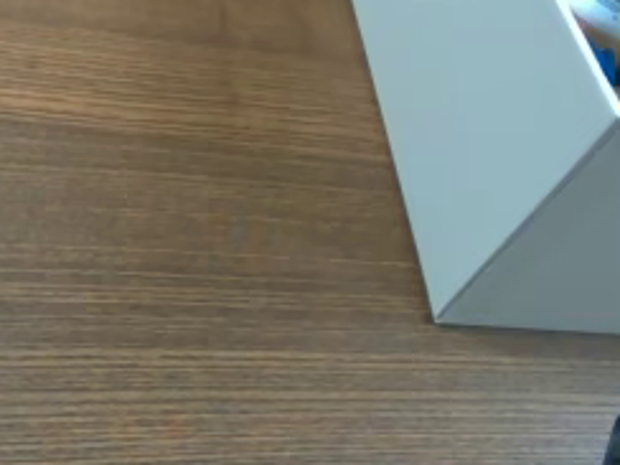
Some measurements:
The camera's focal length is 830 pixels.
> So how far away from us is the point at (100, 242) in this picture? Measure in centimeters. Digits only.
25.5
> Seen from the camera, which is farther off, the point at (555, 36) or the point at (247, 85)?
point at (247, 85)
> Where along the depth axis is the point at (184, 240), counting from the camera? Measure in centimeters. Digits only.
26.6
